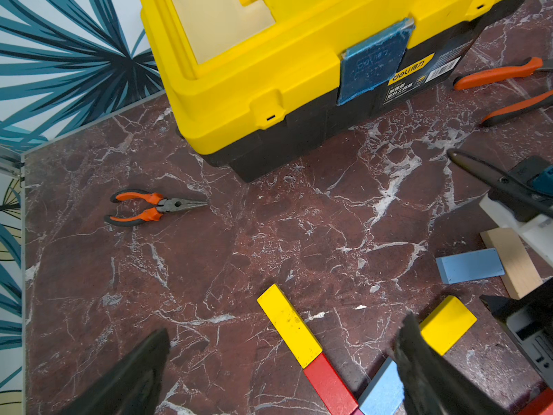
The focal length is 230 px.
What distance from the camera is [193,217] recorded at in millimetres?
349

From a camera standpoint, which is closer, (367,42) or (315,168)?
(367,42)

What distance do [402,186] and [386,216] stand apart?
0.147ft

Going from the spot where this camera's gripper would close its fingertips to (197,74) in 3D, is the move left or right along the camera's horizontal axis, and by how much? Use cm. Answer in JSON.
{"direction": "left", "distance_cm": 6.3}

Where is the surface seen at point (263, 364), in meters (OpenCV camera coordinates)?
(-0.016, 0.180, 0.287)

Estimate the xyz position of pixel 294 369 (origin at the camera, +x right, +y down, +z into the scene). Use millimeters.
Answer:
(22, 183, 280)

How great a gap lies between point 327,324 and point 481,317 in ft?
0.57

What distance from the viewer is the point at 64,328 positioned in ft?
1.12

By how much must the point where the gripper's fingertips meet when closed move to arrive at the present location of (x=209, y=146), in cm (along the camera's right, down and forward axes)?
(-6.1, -10.1, 11.1)

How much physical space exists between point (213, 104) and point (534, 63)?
422 mm

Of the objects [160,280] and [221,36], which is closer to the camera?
[221,36]

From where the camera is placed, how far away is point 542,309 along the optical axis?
16.1 centimetres

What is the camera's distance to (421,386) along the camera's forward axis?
3.04 inches

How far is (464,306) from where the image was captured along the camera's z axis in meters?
0.25

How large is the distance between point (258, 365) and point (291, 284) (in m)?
0.10

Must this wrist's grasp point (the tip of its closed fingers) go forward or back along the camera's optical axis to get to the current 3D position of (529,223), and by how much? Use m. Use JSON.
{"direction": "forward", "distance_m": 0.063}

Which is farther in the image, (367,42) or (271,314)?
(271,314)

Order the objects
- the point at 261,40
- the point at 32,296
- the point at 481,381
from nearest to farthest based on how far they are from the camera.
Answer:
the point at 261,40 < the point at 481,381 < the point at 32,296

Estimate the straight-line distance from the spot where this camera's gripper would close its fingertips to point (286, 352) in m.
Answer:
0.22

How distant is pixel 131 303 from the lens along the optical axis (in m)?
0.33

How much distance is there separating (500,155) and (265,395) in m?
0.41

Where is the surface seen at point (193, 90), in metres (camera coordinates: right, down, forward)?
(-0.062, -0.082, 0.174)

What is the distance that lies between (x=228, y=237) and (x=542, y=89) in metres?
0.47

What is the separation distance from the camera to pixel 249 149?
236 mm

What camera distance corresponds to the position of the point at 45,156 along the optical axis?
0.42 m

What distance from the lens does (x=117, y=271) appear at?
1.144ft

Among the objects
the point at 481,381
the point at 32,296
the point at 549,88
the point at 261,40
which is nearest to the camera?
the point at 261,40
